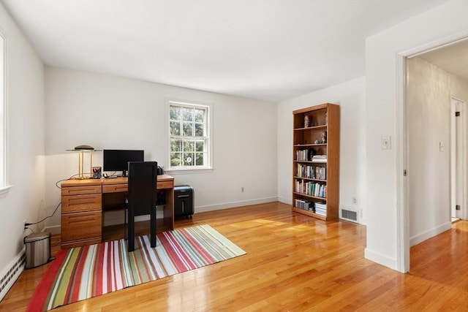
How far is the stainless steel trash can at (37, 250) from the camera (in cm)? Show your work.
Opposite edges: (37, 232), (37, 267)
Actual size ≈ 35.6 cm
Apparent size = 267 − 232 = 35 px
Focal length ≈ 220 px
Distance from the camera = focal length × actual size ÷ apparent size = 220 × 35.6 ÷ 35 = 223.8 cm
